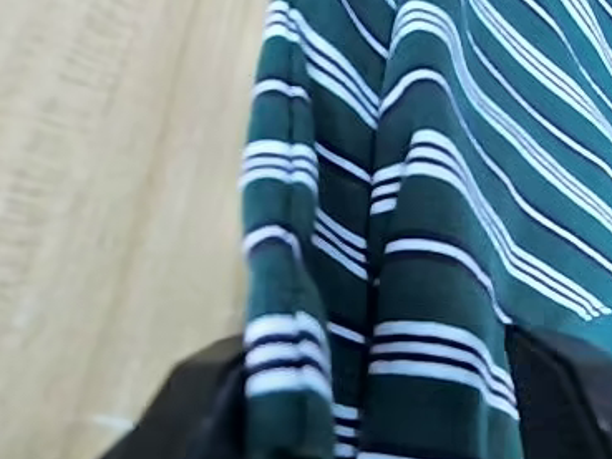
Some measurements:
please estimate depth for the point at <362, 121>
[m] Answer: 0.13 m
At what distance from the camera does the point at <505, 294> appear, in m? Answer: 0.14 m
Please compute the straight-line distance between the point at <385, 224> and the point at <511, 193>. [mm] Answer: 71 mm
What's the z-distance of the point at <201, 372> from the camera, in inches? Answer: 3 in
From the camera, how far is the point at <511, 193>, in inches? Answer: 6 in
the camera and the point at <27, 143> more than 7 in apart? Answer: nope
